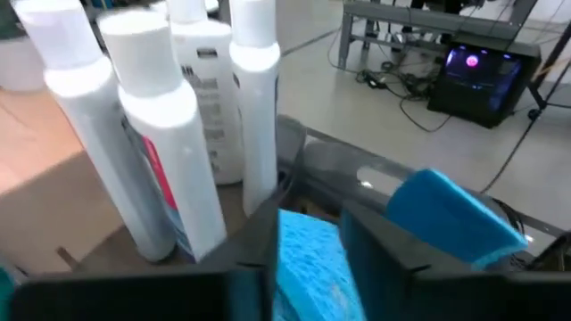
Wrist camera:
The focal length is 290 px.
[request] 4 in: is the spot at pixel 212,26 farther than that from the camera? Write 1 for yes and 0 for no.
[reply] 1
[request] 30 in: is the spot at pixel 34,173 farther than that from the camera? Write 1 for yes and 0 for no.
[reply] 0
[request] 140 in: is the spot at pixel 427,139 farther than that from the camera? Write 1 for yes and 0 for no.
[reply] 0
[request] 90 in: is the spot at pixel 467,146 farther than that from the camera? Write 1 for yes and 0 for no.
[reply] 0
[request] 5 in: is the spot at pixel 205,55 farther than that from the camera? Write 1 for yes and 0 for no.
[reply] 1
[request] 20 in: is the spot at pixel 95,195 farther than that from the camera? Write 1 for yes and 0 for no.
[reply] 0
